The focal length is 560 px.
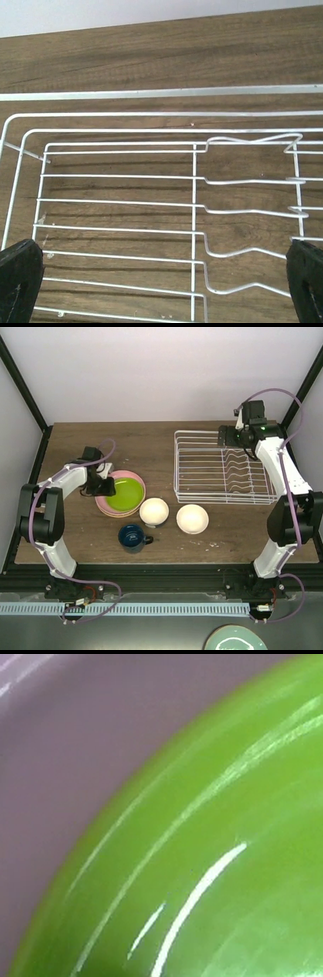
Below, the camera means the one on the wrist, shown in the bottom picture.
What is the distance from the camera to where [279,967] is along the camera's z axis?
0.353 ft

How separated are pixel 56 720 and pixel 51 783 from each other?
13mm

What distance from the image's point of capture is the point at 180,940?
0.099m

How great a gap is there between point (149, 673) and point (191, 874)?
0.045 m

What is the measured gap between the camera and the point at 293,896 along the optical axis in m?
0.107

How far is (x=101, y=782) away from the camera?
114 millimetres

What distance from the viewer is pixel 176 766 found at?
9.5 cm

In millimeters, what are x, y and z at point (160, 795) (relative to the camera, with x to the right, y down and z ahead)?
(0, -3, 94)

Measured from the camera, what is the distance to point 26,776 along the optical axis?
4.32 inches

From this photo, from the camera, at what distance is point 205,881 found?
3.93 inches

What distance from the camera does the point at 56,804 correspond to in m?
0.111

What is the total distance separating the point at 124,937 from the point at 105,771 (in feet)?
0.120

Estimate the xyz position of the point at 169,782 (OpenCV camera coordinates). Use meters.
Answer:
(0.001, -0.005, 0.095)

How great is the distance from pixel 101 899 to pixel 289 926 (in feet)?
0.125

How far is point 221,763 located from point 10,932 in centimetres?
5.2

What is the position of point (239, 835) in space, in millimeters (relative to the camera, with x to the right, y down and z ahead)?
(14, 4, 102)

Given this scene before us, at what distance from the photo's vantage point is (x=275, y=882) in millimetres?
106
